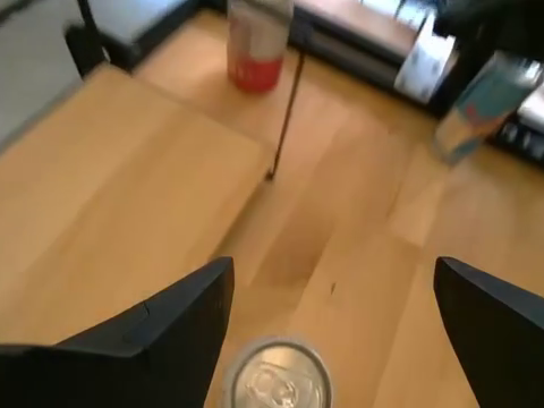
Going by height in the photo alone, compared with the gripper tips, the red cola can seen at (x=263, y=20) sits higher.
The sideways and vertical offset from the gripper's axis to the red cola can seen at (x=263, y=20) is 0.05 m to the left and 0.11 m up.
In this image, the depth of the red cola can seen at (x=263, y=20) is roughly 0.36 m.
